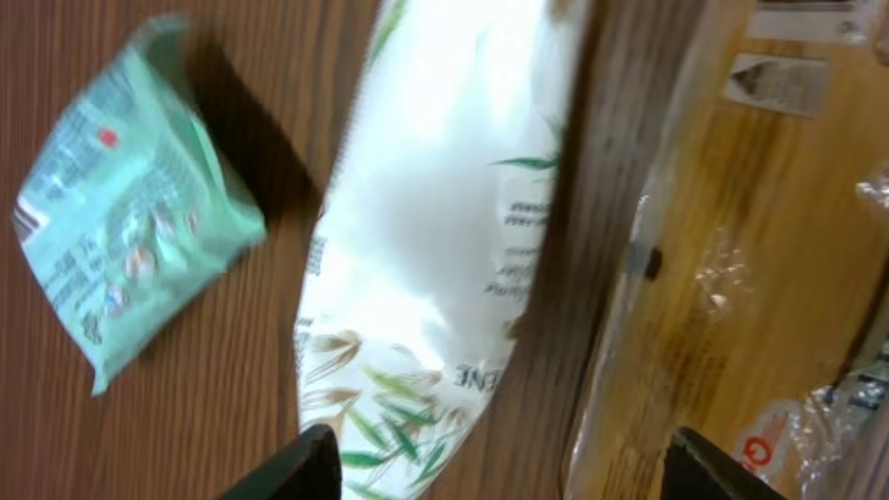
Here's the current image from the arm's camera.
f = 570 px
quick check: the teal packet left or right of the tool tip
It's left for the teal packet.

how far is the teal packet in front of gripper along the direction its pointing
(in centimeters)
11.2 cm more.

